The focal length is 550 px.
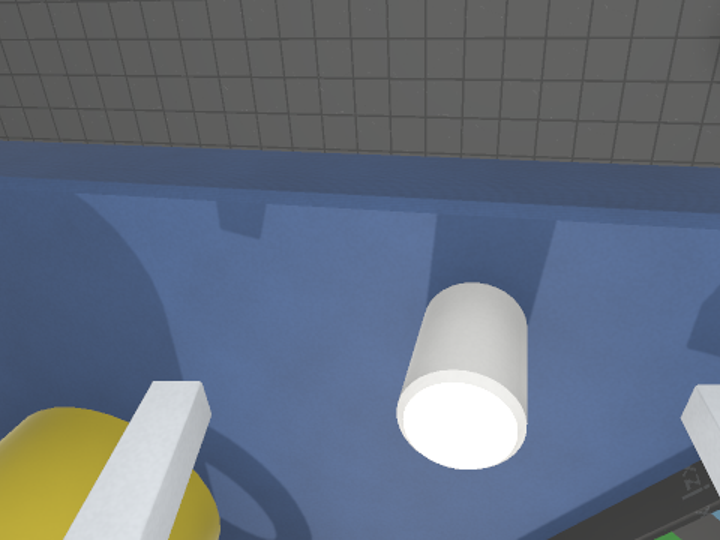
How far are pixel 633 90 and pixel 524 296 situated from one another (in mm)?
763

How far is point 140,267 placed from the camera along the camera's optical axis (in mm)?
122

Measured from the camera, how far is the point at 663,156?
2.500 feet

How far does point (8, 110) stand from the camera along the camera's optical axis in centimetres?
102.3

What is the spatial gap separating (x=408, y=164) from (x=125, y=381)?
0.088 m

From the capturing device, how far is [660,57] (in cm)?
70.7

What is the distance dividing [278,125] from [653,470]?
0.855 metres

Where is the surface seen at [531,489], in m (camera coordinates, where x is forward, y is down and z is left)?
(0.124, 0.050, -0.039)

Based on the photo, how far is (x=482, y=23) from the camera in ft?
2.454

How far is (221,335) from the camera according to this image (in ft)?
0.412

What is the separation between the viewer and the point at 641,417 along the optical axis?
0.107m

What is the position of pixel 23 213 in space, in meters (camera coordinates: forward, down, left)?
(0.124, -0.012, 0.072)

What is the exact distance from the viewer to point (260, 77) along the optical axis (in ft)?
2.853

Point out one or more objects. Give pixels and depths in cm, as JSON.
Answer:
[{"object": "cylinder", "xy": [467, 380], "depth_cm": 7.8}]

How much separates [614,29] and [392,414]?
756 millimetres
